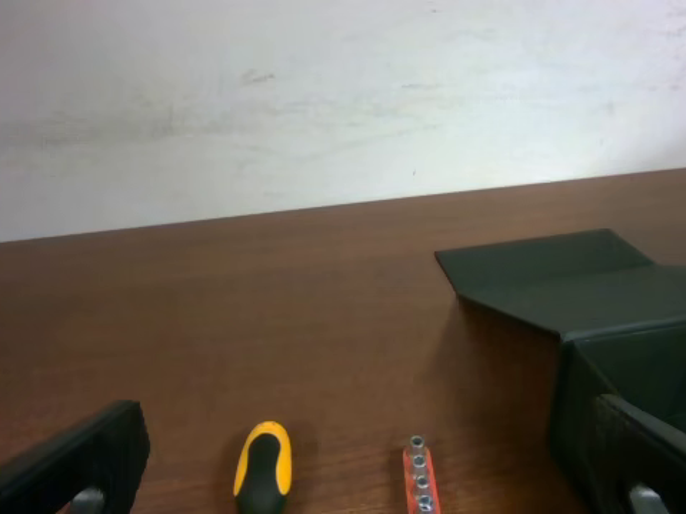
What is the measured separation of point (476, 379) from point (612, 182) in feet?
1.460

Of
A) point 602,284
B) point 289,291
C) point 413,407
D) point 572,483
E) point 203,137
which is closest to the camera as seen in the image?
point 572,483

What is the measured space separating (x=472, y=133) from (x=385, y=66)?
0.143 meters

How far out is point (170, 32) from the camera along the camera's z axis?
0.511 meters

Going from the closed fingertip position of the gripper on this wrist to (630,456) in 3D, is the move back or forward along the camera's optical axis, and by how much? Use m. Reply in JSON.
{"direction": "back", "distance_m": 0.018}

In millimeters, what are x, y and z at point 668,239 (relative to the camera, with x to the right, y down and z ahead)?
(348, -19, 474)

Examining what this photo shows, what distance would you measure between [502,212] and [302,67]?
0.295 meters

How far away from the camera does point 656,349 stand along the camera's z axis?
9.59 inches

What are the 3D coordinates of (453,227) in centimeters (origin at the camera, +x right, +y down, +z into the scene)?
(13.0, -3.4, 53.9)

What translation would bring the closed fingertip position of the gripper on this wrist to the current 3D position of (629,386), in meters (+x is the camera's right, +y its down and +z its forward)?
(0.159, 0.040, 0.158)

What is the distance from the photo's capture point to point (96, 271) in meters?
0.516

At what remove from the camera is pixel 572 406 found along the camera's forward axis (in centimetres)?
25.0

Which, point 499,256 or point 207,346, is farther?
point 499,256

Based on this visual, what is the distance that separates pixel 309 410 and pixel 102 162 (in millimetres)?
424

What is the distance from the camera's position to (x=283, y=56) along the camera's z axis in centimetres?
53.2

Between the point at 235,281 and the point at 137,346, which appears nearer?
the point at 137,346

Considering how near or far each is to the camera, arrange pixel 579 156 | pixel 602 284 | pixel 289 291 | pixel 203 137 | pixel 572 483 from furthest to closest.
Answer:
pixel 579 156 → pixel 203 137 → pixel 289 291 → pixel 602 284 → pixel 572 483

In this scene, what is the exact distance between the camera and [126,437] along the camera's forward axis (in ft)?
0.296

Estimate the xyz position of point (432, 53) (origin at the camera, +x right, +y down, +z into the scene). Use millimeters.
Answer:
(106, -241, 543)

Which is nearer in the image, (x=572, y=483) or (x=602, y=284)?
(x=572, y=483)

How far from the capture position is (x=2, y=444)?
0.320 metres

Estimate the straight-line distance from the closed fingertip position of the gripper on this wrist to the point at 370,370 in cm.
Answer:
25.9

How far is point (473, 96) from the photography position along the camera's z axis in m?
0.571

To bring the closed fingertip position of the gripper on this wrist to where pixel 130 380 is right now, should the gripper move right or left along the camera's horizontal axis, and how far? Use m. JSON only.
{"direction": "left", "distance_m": 0.166}

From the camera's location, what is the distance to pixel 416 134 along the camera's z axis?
58.8 centimetres

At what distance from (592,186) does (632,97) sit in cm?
12.5

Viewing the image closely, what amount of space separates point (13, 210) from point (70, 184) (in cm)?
7.9
